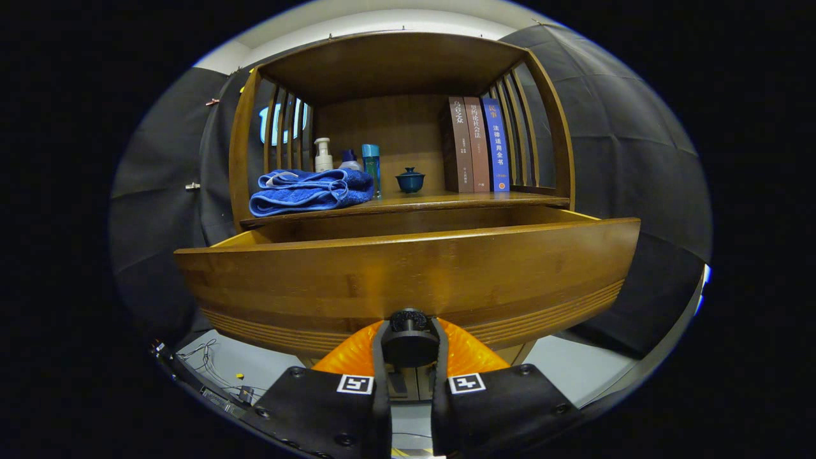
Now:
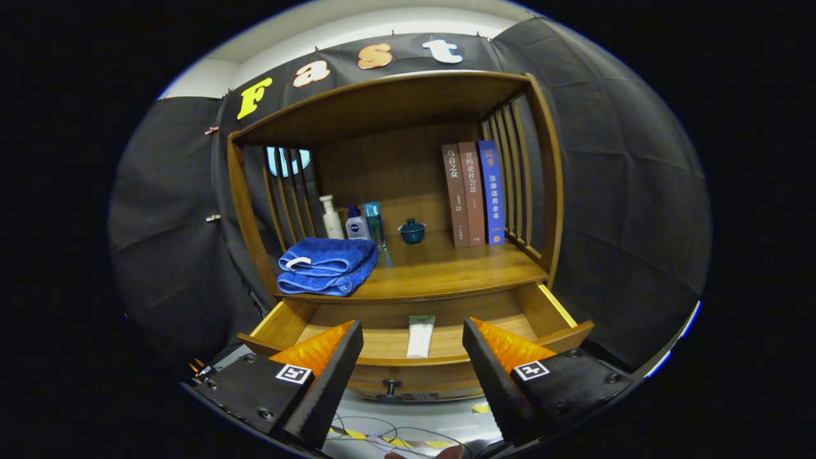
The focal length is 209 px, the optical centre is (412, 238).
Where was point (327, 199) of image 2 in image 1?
[323, 140]
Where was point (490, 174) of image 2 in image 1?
[494, 124]
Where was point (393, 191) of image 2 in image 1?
[392, 147]
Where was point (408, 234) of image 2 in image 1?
[406, 179]
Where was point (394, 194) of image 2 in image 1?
[392, 150]
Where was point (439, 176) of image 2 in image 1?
[439, 136]
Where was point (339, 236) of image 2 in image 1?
hidden
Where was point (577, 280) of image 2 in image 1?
hidden
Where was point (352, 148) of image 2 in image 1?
[354, 106]
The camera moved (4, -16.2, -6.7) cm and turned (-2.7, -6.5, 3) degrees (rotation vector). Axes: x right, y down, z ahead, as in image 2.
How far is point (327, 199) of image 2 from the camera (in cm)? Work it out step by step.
Match in image 1: (323, 140)
Lens distortion: too large to triangulate
Depth by eye ≈ 49.0 cm
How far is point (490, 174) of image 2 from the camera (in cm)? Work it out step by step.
Match in image 1: (494, 124)
Lens distortion: too large to triangulate
Depth by eye ≈ 40.6 cm
